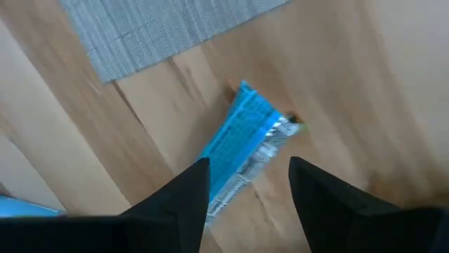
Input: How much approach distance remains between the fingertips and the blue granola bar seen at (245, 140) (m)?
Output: roughly 0.01 m
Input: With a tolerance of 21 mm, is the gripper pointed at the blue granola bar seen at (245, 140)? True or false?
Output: true
